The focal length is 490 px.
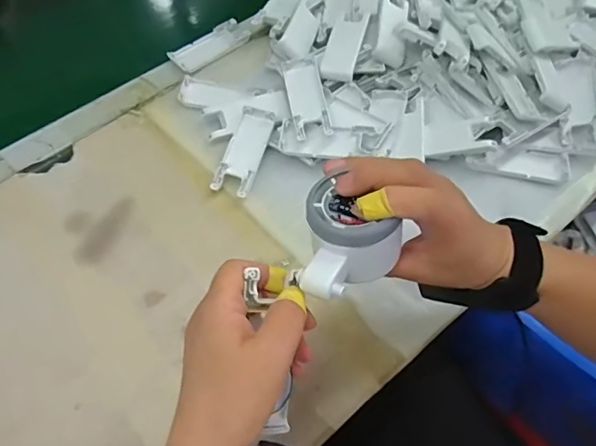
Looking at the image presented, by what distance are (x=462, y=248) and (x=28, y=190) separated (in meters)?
0.425

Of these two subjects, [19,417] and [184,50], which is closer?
[19,417]

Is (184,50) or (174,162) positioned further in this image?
(184,50)

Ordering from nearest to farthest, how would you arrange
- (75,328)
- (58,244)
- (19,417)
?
(19,417), (75,328), (58,244)

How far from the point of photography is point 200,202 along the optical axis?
1.640 feet

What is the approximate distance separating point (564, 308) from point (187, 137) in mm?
392

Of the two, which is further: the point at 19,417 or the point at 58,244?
the point at 58,244

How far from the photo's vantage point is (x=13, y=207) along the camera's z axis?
0.479 meters

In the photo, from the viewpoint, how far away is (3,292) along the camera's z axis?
432 mm

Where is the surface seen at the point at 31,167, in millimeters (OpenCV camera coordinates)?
(-284, -60, 504)

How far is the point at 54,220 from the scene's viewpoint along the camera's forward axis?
47.8 cm

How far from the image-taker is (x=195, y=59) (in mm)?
592

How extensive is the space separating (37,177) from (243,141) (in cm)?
22.1

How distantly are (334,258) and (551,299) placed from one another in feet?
0.543

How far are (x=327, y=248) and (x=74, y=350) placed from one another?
0.260 m

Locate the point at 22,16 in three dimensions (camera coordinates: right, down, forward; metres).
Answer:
(-0.541, -0.405, 0.934)

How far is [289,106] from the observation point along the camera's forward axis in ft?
1.740

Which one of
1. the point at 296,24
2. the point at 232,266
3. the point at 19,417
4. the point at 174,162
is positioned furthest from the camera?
the point at 296,24

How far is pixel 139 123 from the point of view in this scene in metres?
0.543

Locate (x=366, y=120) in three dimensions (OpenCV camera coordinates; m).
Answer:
(0.073, -0.110, 0.531)

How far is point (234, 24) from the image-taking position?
62.3 centimetres

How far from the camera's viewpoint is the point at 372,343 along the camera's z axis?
17.15 inches

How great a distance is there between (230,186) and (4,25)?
28.66 inches
